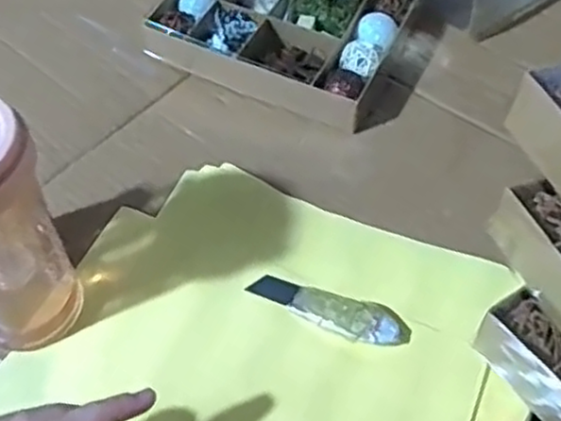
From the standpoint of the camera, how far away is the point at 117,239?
52.7cm

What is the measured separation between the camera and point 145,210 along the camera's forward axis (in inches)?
21.33

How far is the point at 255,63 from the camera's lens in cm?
59.2

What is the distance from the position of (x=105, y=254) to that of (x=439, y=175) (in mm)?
261

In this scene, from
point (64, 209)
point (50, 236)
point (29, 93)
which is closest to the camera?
point (50, 236)

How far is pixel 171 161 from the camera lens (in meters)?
0.567

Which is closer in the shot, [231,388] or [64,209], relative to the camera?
[231,388]

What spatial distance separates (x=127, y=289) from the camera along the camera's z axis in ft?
1.636

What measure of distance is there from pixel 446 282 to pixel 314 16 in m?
0.263

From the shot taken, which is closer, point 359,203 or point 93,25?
point 359,203

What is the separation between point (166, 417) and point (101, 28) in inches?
14.74

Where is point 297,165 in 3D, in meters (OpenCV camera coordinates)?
(0.014, -0.037, 0.569)

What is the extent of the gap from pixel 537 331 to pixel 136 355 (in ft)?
0.809

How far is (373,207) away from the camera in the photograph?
0.541 m

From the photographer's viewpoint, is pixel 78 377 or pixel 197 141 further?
pixel 197 141

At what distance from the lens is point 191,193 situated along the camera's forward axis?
0.548m

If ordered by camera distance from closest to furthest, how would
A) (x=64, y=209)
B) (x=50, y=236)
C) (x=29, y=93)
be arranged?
(x=50, y=236) < (x=64, y=209) < (x=29, y=93)

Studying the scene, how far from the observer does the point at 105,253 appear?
52.1 cm

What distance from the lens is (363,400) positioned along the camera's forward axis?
450mm

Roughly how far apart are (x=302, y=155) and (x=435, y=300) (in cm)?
16.2

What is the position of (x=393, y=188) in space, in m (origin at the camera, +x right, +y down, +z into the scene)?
(0.087, -0.018, 0.550)

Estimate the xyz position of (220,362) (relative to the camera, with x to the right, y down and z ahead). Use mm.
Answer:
(-39, 98, 465)

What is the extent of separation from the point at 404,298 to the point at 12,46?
42.3cm
